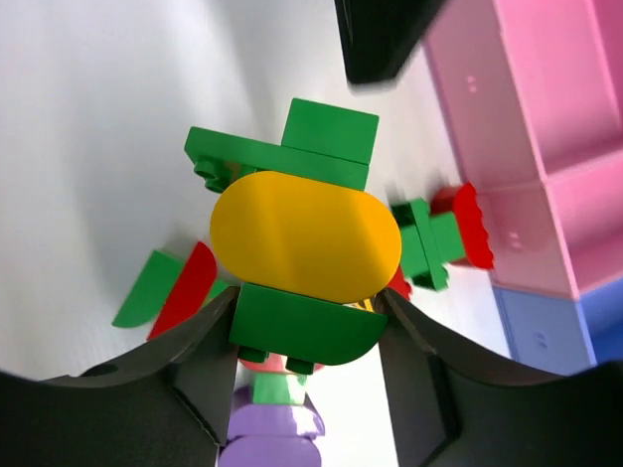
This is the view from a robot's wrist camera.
Between the surface at (24, 424) and the surface at (252, 229), the one closer to the camera is the surface at (24, 424).
The surface at (477, 189) sits 29 centimeters from the camera.
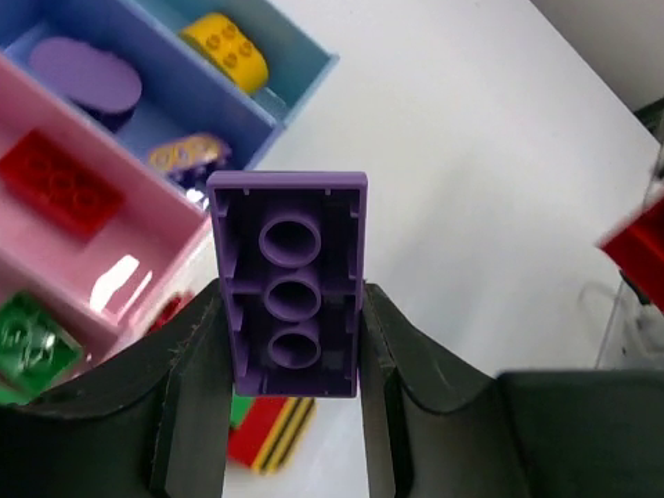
Between the surface at (132, 262) and the surface at (347, 179), the one closer to the camera is the surface at (347, 179).
The surface at (293, 278) sits 13 centimeters from the camera.
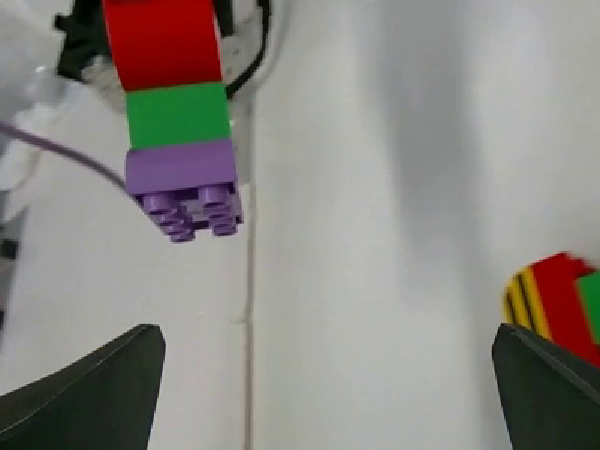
Between the surface at (159, 88) and the surface at (331, 352), the one closer to the camera is the surface at (159, 88).
The surface at (584, 12) sits 34 centimeters from the camera.
